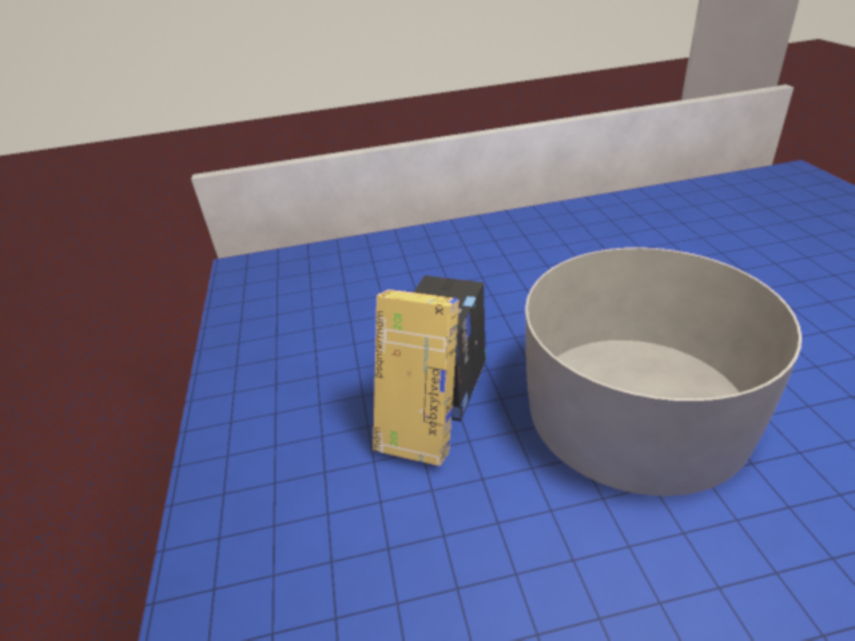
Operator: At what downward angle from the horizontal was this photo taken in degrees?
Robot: 36
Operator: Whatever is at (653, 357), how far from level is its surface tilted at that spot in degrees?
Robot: 0
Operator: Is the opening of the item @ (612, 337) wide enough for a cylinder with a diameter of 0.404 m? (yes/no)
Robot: no
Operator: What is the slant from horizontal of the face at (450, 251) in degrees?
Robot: 0
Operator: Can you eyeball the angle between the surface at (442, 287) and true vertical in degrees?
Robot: 90
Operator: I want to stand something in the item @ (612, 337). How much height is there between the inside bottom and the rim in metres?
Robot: 0.121
